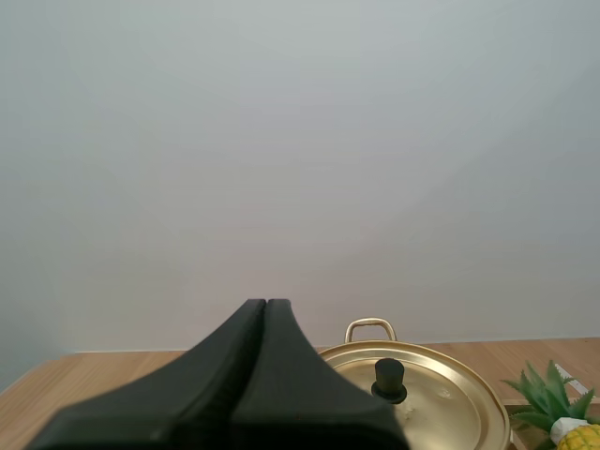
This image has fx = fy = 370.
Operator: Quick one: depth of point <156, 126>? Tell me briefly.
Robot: The estimated depth of point <156, 126> from the camera is 17.1 inches.
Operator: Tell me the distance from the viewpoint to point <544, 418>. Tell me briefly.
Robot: Looking through the camera, point <544, 418> is about 11.4 inches away.
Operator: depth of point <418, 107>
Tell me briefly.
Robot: The camera sees point <418, 107> at a depth of 17.0 inches.
